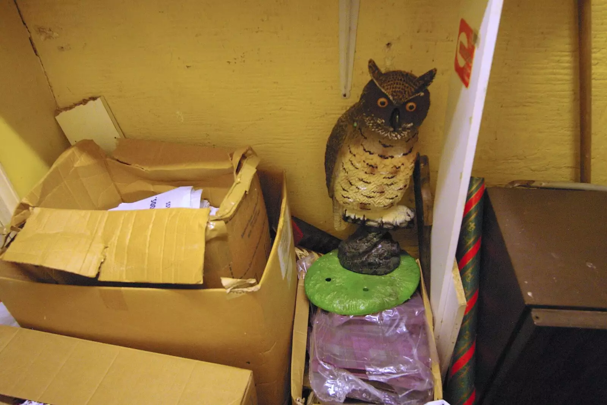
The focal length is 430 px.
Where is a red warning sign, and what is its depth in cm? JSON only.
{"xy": [464, 52], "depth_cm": 65.1}
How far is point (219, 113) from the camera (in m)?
0.896
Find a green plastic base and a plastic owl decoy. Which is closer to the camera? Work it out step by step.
Green plastic base: at (359, 286), depth ≈ 88.2 cm
Plastic owl decoy: at (377, 150), depth ≈ 74.8 cm
Comparison: 74.8 < 88.2
Closer to the camera: plastic owl decoy
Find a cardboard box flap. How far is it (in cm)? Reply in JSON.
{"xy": [171, 156], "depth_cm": 85.9}
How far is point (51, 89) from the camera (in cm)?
89.6
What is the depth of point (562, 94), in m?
0.797
